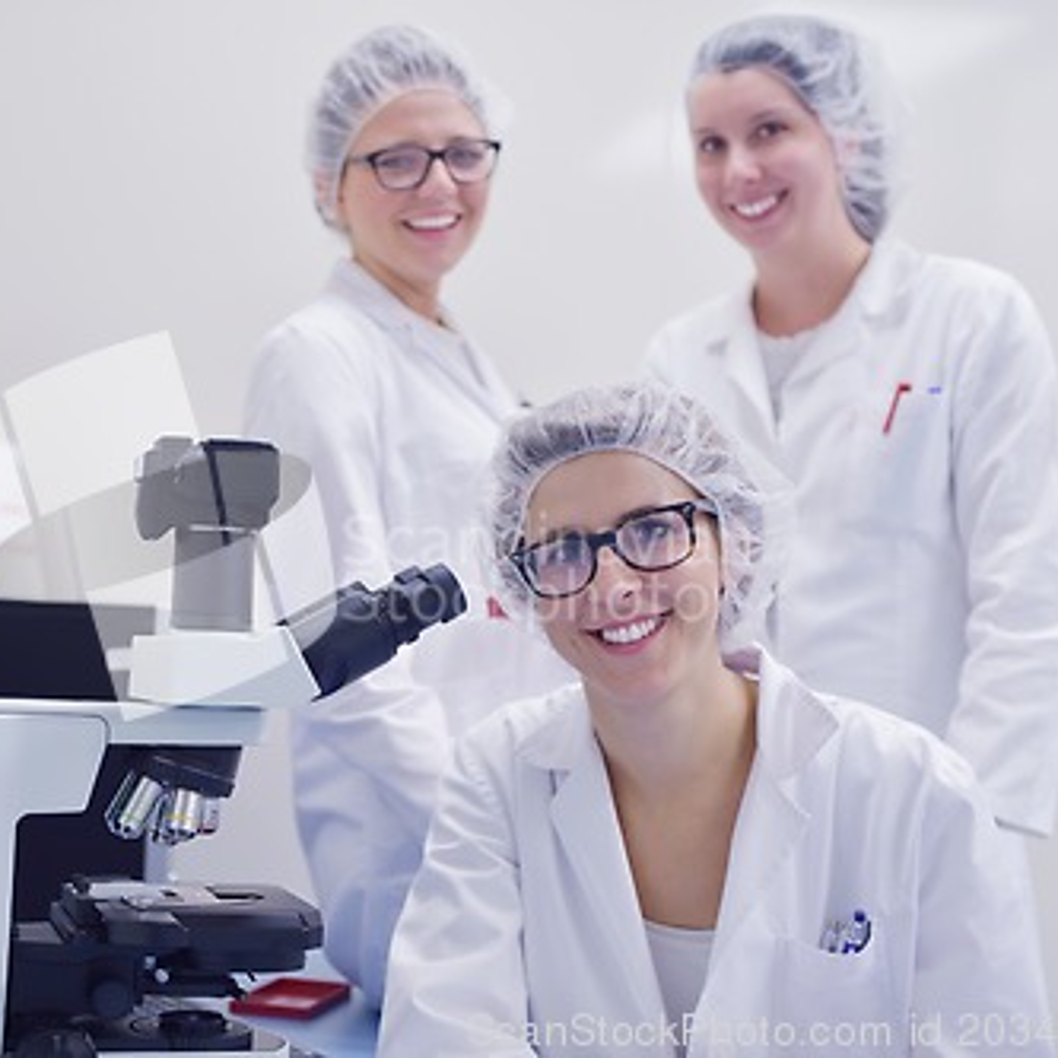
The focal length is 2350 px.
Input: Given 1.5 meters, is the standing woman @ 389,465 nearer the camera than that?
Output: no
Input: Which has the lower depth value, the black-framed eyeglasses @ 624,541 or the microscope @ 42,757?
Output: the microscope
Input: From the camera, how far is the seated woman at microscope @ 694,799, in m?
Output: 1.730 meters
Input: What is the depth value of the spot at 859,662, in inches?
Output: 84.3 inches
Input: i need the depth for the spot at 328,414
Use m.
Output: 2.004 meters
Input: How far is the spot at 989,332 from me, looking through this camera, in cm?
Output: 213.0 centimeters
